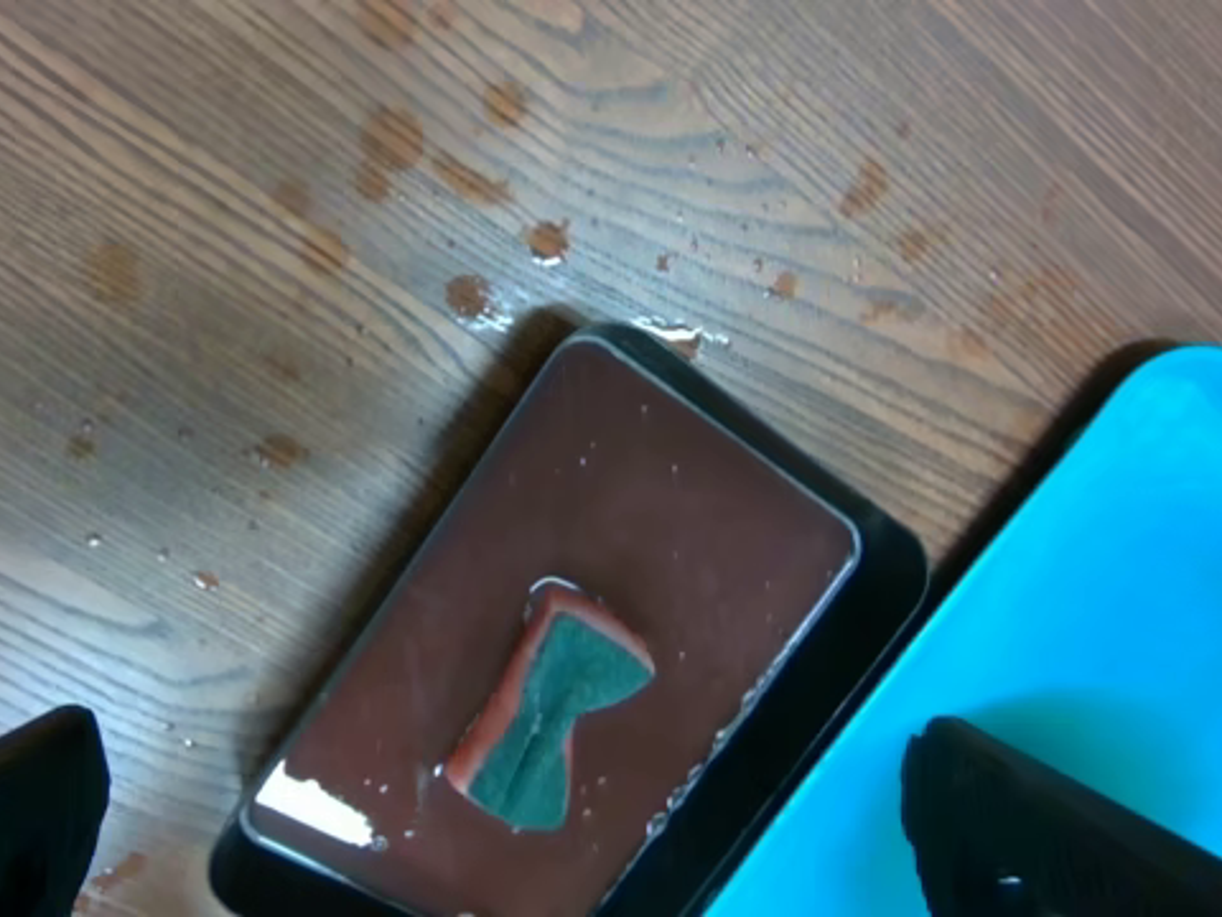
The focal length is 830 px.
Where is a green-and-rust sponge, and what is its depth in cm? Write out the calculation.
Location: (581, 666)
Opposite edges: (485, 808), (605, 612)
Size in the image = sqrt((605 - 485)^2 + (808 - 612)^2) = 230 px
True size: about 9.2 cm
Depth = focal length * true size / size in the image = 830 * 9.2 / 230 = 33.2 cm
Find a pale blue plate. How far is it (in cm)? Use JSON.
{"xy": [1118, 645], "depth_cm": 40.4}
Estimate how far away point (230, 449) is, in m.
0.32
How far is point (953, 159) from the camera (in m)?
0.34
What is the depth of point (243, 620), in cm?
33.1
